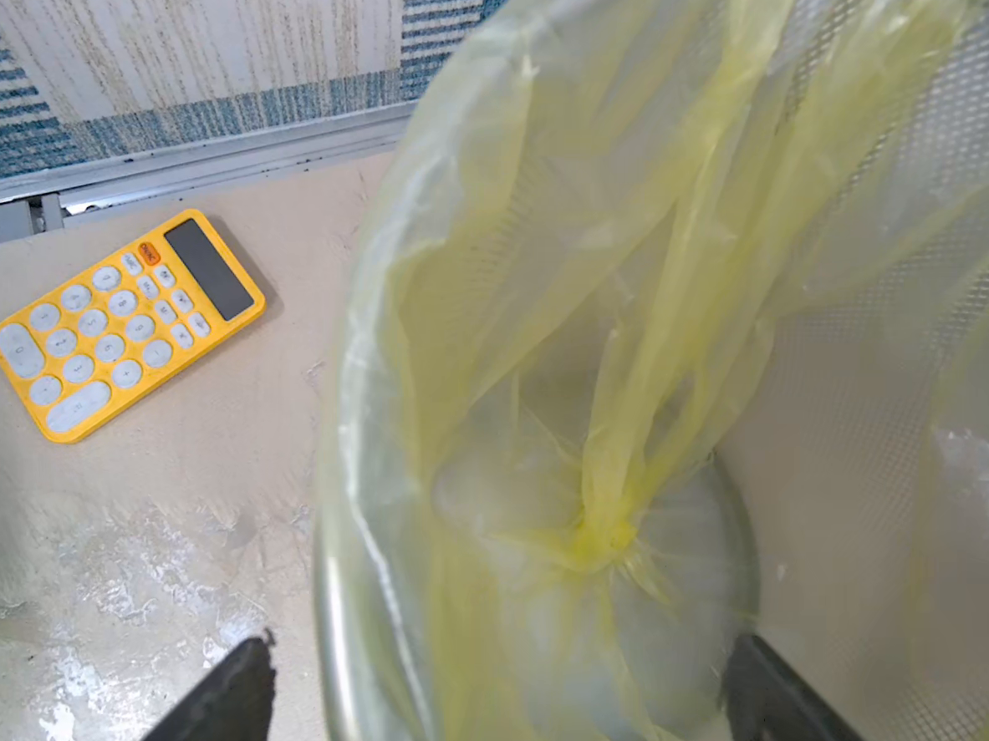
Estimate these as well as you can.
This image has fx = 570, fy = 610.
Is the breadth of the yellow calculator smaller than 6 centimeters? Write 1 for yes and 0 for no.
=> 0
